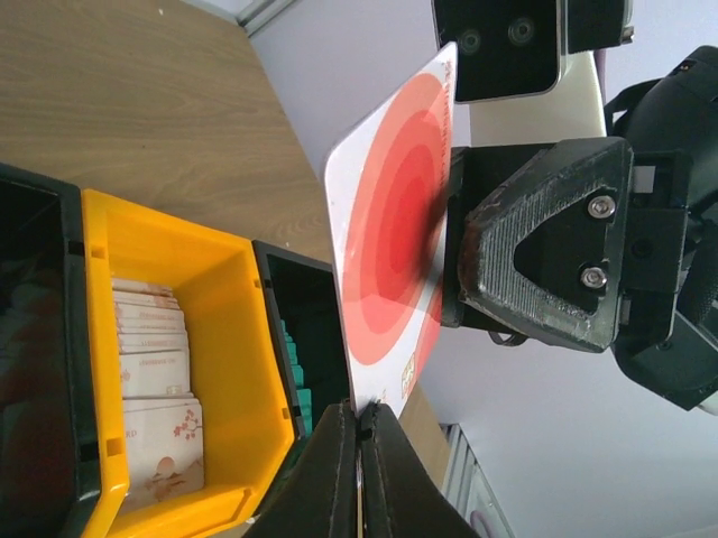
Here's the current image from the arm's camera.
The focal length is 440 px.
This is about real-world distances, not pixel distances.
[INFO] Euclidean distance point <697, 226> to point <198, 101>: 17.5in
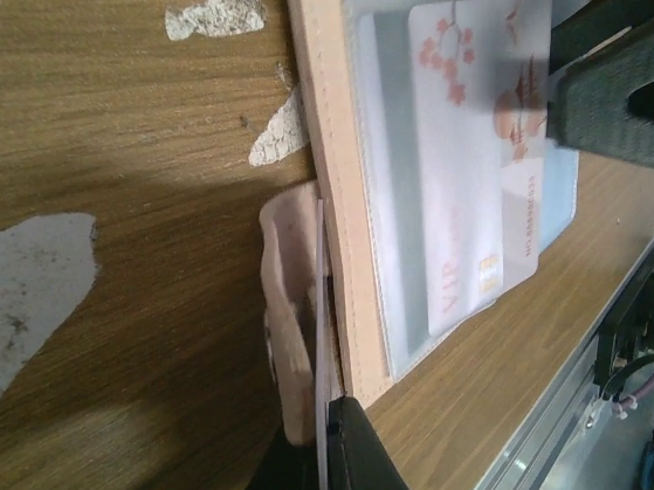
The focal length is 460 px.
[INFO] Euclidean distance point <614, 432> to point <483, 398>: 14.5in
